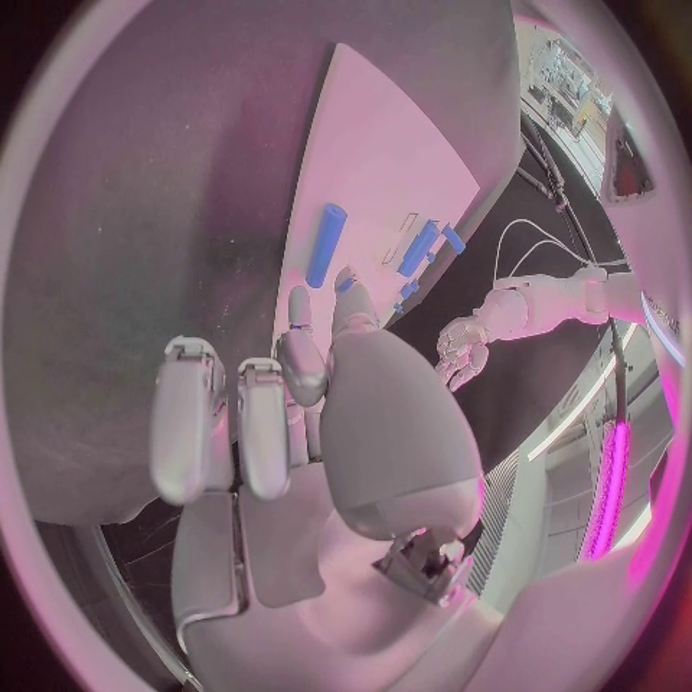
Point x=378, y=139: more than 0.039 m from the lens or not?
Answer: Yes
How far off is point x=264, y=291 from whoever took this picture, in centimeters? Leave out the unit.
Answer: 13.6
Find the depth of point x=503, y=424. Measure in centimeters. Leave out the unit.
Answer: 89.0
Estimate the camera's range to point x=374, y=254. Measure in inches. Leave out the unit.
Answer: 7.6
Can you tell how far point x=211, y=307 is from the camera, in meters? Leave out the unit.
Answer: 0.108
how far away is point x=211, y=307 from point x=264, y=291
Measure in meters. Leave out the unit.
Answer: 0.041
